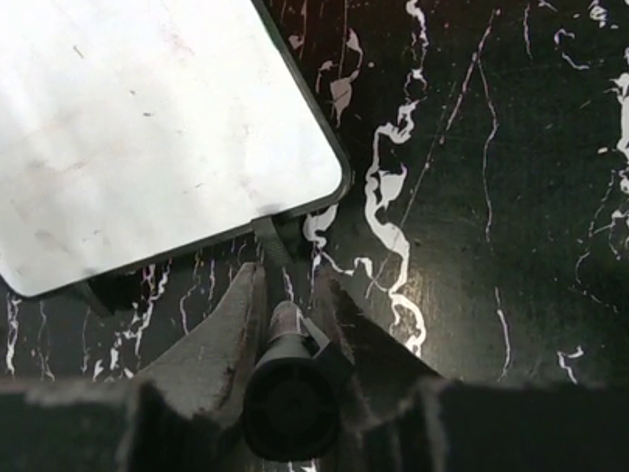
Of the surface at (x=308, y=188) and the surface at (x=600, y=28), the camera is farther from the surface at (x=308, y=188).
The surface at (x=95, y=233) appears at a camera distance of 0.359 meters.
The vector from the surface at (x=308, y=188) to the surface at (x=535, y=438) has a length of 0.288 meters.
